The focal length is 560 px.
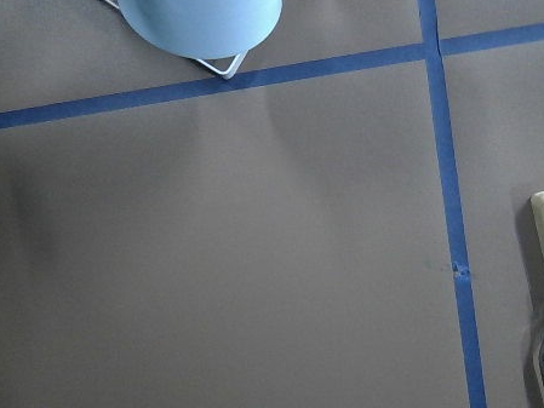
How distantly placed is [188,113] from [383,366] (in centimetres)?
19.2

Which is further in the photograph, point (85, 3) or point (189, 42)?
point (85, 3)

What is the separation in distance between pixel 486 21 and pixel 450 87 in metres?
0.043

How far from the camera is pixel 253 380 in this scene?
0.338 meters

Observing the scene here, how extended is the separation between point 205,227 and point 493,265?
6.81 inches

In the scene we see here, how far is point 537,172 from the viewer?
0.332m

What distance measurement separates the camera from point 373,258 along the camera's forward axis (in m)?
0.336

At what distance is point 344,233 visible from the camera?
1.105 feet

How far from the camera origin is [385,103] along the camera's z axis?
1.105ft

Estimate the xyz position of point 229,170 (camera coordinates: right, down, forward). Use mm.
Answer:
(-26, -20, 341)

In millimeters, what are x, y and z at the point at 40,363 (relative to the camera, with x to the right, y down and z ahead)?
(-144, 99, 343)

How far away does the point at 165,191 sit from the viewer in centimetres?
34.2

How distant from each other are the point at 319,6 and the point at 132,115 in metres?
0.129

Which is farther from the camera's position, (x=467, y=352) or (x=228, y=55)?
(x=467, y=352)

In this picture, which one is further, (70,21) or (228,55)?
(70,21)

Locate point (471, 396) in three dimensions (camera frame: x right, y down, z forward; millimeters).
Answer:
(119, 115, 332)

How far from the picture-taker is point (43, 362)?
0.343m

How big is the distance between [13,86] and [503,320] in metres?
0.327

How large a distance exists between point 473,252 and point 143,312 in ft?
0.661

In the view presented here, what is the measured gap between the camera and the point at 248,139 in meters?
0.341

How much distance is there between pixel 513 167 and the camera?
1.091 feet
